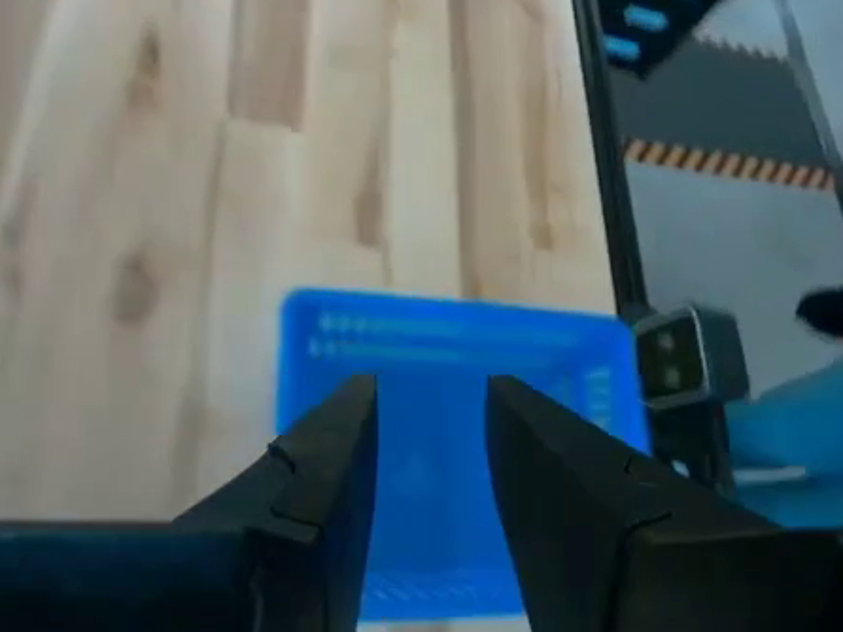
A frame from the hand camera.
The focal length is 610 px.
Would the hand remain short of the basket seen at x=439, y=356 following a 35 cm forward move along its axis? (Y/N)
N
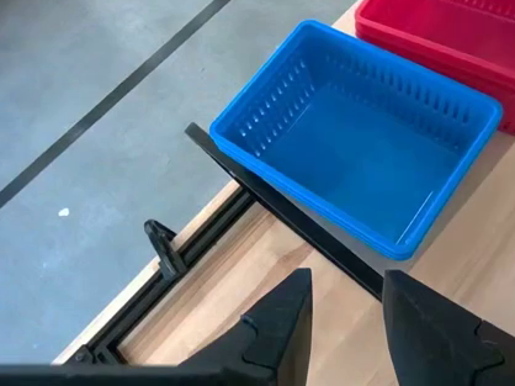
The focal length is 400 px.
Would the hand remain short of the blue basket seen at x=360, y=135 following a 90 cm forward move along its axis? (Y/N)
N
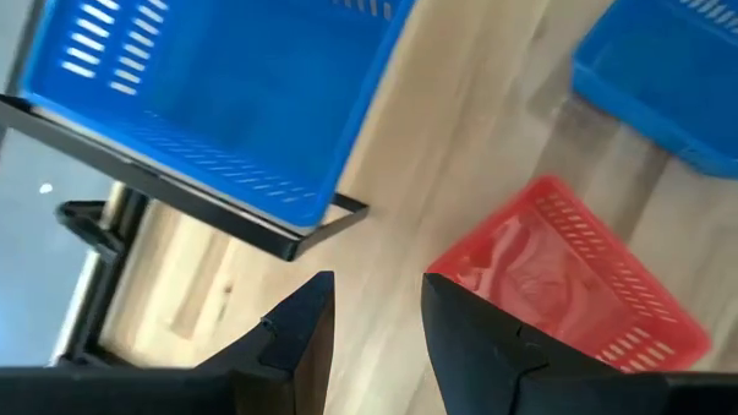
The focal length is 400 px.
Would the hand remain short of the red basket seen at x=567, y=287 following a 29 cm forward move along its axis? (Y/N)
N
